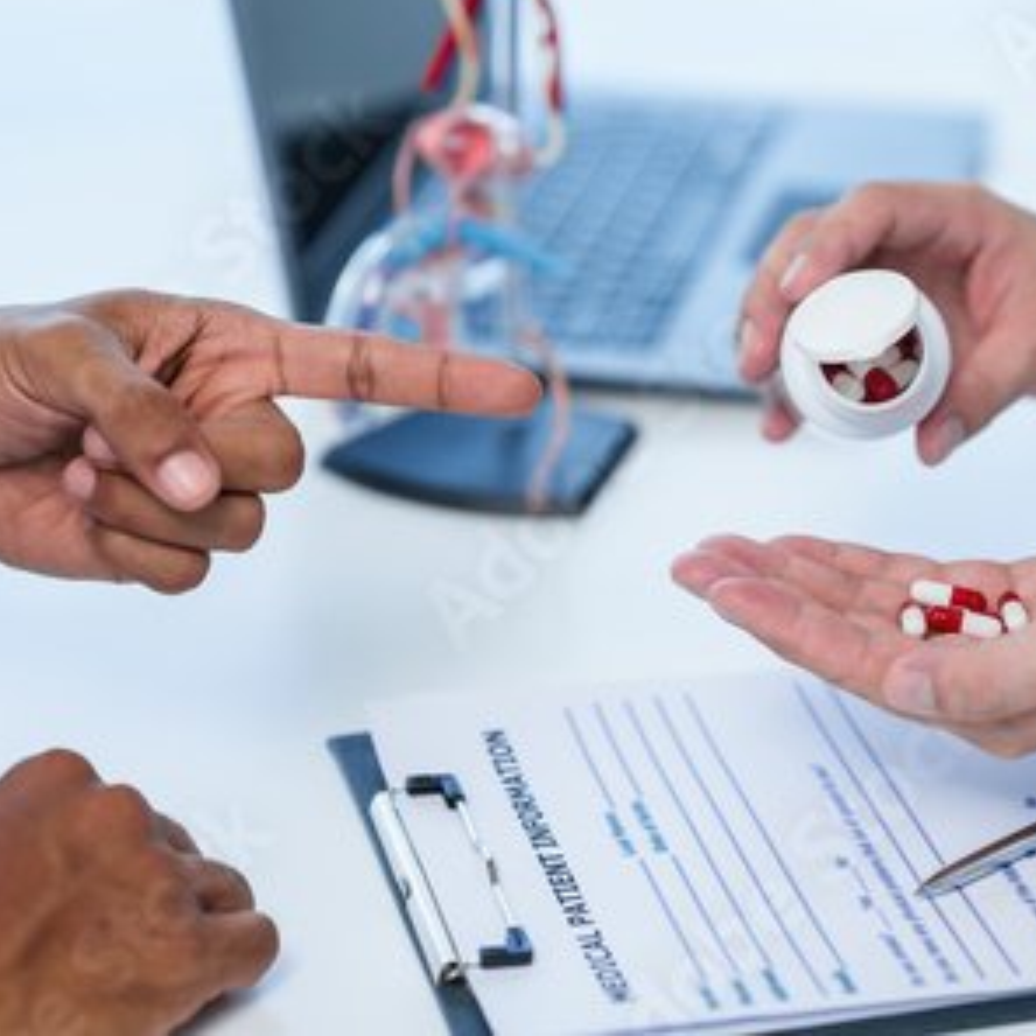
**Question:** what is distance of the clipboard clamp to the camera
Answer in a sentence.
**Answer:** It's 117.3 cm away.

